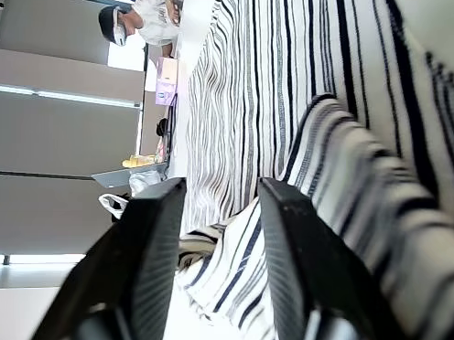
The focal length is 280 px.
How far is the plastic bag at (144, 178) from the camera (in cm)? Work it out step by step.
Physical size ≈ 10.5 cm
Opposite edges: (130, 186), (156, 172)
Size in the image = sqrt((156 - 130)^2 + (186 - 172)^2) = 30 px
Depth = focal length * physical size / size in the image = 280 * 10.5 / 30 = 98.0 cm
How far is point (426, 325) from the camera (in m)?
0.068
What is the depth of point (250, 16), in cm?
20.8
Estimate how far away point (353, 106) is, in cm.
11.1
